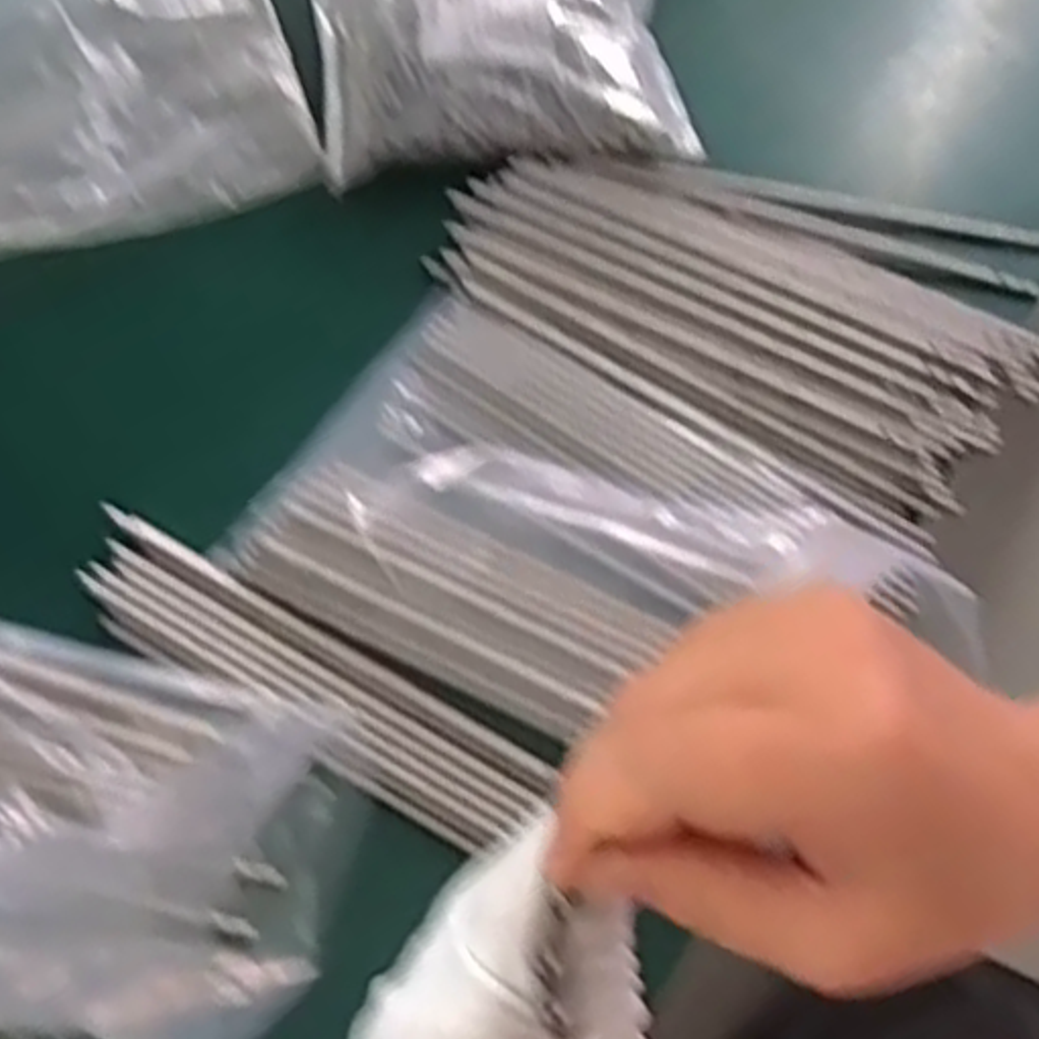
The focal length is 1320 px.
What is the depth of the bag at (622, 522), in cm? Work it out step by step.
Opposite edges: (395, 341), (985, 670)
Actual size ≈ 30.5 cm
Size in the image = √((985 - 395)² + (670 - 341)²) = 676 px
Distance from the camera = focal length · actual size / size in the image = 1320 · 30.5 / 676 = 59.6 cm
